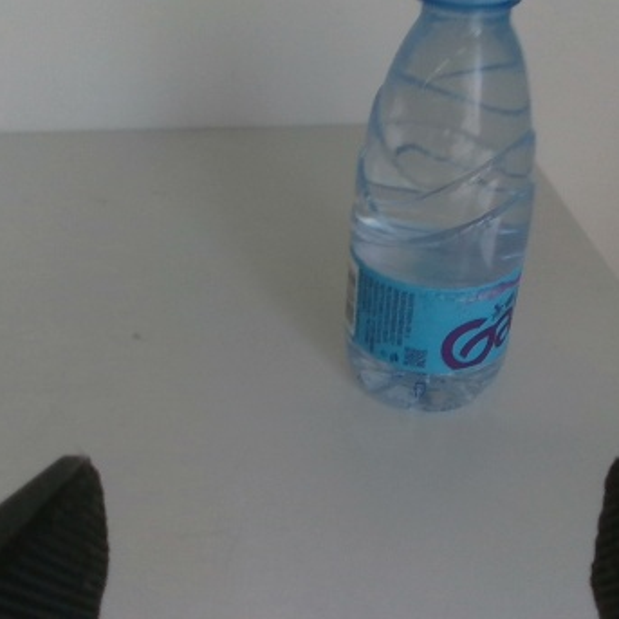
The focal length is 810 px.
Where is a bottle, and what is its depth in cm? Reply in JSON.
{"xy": [444, 186], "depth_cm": 26.3}
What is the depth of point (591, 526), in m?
0.27
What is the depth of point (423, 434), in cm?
31.1
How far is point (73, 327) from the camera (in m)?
0.36
